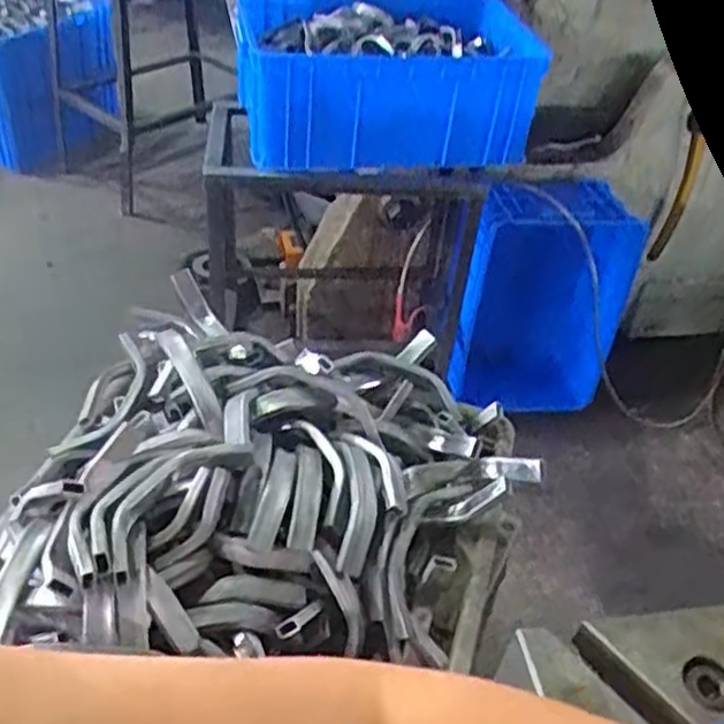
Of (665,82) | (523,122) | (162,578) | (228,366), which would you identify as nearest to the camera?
(162,578)

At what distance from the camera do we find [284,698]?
0.863 ft

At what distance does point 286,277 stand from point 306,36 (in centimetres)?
75.2

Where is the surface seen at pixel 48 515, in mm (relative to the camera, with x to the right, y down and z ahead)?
(-245, 120, 634)

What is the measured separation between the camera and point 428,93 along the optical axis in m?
1.319

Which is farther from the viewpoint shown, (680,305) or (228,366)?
(680,305)

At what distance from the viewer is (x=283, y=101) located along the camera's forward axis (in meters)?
1.299

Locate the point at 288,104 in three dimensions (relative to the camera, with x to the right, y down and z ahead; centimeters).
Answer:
(-11.6, -40.7, 130.0)

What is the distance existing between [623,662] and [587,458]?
137.8cm

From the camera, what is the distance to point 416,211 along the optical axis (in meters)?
1.703

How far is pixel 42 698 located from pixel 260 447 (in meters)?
0.472

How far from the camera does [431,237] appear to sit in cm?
175.5

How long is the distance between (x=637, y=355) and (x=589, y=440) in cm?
31.7

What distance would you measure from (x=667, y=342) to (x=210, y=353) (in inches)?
62.30

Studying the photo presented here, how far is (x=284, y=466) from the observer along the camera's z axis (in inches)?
26.69

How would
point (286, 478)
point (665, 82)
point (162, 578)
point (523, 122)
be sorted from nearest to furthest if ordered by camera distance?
point (162, 578) < point (286, 478) < point (523, 122) < point (665, 82)

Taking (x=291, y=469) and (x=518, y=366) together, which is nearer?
(x=291, y=469)

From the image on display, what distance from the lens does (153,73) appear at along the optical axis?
2586 millimetres

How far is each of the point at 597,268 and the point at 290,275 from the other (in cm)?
74.8

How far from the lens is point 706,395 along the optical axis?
1955 mm

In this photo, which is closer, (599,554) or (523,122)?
(523,122)

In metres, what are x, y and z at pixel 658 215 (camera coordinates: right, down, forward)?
(0.683, -0.336, 1.874)

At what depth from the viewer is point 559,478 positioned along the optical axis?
1.766 m
